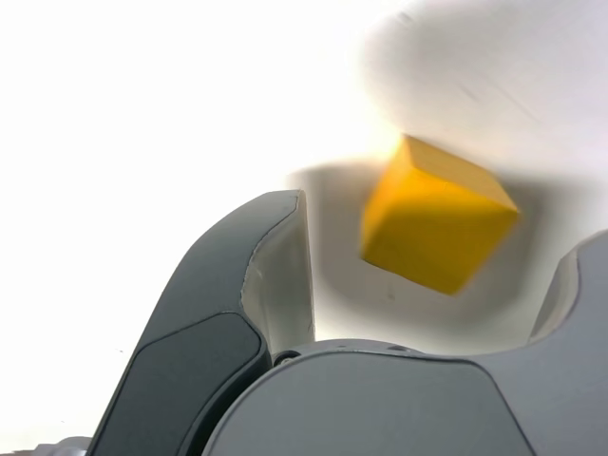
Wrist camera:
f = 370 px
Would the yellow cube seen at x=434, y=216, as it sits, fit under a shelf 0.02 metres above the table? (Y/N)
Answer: N
